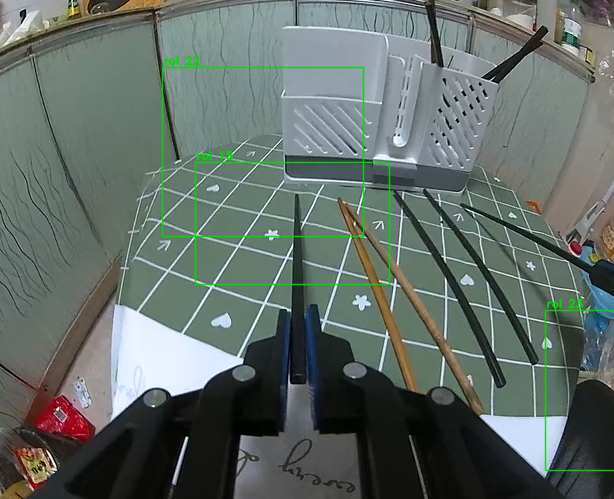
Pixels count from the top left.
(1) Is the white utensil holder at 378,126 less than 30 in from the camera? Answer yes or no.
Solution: Yes.
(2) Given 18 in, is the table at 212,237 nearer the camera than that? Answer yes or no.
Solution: Yes.
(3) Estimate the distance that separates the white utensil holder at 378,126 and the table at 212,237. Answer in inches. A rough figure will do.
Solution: 8 in.
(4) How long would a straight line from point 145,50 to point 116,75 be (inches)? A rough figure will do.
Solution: 6 in.
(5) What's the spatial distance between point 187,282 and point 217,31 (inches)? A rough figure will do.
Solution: 30 in.
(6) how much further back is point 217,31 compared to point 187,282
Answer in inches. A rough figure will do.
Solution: 14 in.
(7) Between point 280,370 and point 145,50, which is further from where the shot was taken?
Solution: Point 145,50.
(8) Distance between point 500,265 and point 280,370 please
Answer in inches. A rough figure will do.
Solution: 11 in.
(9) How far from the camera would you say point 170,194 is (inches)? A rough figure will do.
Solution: 12 in.
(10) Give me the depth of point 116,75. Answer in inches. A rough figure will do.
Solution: 21 in.
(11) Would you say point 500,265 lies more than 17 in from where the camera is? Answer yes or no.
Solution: No.
